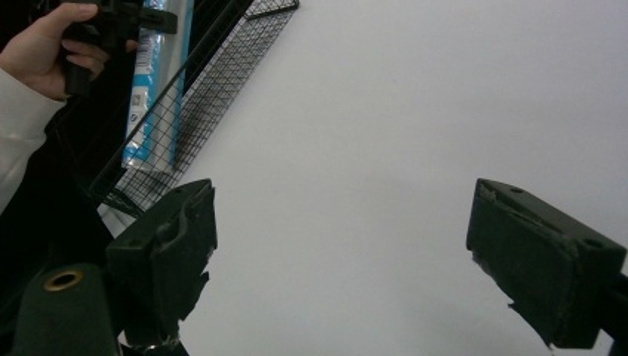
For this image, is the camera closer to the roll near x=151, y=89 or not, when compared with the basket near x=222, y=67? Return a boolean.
True
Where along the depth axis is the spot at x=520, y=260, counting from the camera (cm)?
7.6 centimetres.
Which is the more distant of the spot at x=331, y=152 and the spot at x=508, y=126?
The spot at x=331, y=152.
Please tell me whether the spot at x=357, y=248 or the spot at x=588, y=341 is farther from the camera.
The spot at x=357, y=248.
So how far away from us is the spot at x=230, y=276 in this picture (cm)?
27.1 centimetres.
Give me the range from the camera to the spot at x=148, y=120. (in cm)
39.9 centimetres.
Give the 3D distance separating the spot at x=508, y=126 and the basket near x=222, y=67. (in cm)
41.5 centimetres.
